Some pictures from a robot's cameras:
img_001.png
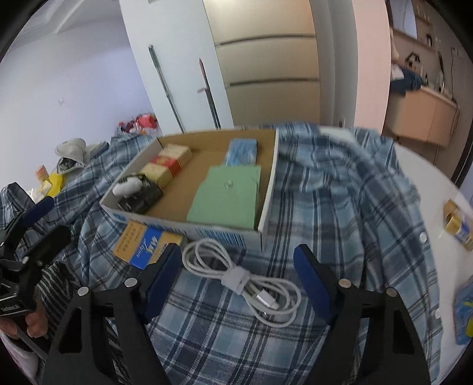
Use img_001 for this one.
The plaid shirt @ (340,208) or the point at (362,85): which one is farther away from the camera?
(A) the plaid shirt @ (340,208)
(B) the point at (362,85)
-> B
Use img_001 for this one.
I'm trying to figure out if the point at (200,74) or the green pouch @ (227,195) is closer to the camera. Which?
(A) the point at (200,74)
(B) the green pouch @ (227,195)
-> B
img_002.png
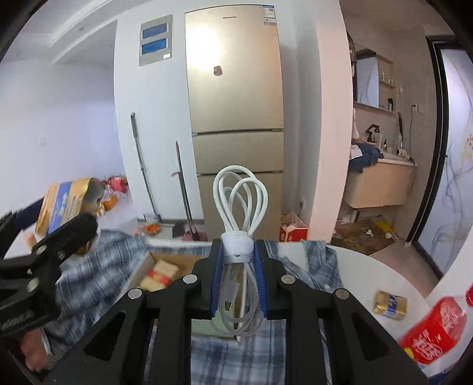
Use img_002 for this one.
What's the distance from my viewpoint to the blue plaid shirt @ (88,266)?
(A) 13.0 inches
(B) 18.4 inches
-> A
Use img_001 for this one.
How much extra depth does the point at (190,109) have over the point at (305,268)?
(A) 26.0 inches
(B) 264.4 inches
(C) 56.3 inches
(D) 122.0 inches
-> C
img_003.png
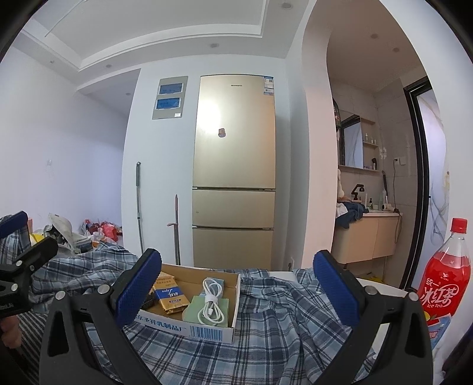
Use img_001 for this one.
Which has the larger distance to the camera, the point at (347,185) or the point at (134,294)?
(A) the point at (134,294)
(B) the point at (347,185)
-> B
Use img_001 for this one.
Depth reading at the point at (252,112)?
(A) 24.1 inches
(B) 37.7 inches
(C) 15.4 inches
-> B
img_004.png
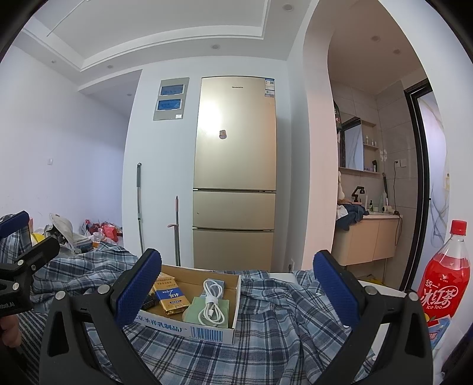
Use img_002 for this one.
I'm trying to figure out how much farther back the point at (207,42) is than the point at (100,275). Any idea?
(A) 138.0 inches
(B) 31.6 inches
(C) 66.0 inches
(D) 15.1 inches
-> D
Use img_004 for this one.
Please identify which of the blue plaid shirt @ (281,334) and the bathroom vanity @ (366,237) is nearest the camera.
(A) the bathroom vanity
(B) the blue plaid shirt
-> B
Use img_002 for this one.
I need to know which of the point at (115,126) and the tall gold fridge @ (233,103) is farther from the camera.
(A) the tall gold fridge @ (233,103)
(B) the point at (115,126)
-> B
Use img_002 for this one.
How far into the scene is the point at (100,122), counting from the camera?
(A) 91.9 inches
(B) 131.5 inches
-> A
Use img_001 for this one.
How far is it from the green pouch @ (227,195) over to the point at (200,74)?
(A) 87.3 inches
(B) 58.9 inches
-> B
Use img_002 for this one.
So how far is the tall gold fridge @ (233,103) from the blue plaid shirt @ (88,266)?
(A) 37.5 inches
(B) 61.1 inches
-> A
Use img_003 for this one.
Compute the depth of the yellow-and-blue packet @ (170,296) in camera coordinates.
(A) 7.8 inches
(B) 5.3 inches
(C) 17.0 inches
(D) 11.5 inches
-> D
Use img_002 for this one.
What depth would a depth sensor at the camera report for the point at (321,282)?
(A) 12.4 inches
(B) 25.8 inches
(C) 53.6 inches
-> A
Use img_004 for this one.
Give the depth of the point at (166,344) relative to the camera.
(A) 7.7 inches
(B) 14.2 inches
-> A
